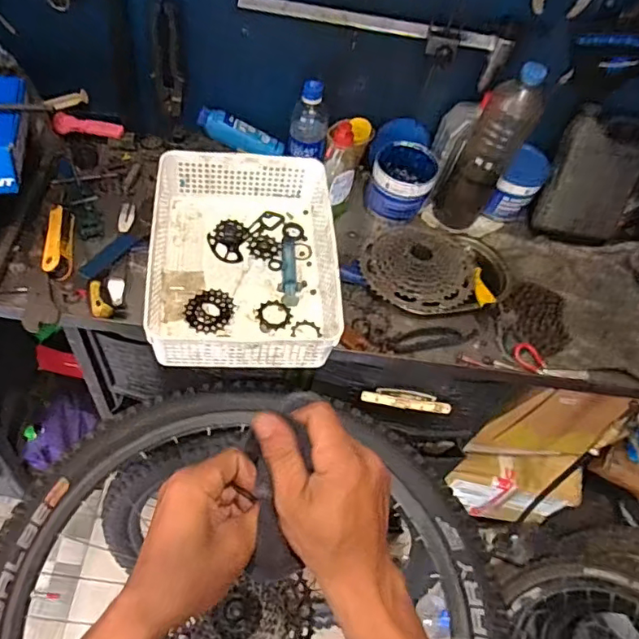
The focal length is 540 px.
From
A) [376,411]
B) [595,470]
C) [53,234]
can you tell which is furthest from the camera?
[595,470]

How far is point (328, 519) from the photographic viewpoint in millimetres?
340

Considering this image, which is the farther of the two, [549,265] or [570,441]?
[570,441]

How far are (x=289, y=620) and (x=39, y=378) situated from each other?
94.3 cm

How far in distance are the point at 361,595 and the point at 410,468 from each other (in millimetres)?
467

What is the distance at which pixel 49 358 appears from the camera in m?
1.285

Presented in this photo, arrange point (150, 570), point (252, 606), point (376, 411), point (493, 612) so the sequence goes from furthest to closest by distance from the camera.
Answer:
point (376, 411)
point (493, 612)
point (252, 606)
point (150, 570)

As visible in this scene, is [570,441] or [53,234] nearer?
[53,234]

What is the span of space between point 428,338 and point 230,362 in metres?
0.293

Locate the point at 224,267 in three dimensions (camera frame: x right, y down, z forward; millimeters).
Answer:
(-141, -75, 798)

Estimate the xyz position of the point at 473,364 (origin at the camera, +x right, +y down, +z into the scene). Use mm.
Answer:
(215, 66, 787)

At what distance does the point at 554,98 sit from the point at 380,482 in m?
0.772

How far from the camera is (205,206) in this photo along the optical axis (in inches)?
33.55

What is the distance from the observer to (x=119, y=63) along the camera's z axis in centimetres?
86.6

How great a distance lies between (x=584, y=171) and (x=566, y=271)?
0.160m

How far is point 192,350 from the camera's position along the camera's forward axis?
665 mm

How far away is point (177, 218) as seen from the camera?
0.833m

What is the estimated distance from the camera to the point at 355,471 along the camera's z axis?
34.7cm

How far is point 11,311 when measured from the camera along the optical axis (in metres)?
0.738

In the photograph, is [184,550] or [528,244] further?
[528,244]

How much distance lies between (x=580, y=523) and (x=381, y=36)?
1118mm

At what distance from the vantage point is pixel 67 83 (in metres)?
0.884

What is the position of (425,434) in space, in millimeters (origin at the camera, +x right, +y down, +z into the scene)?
(186, 207, 974)
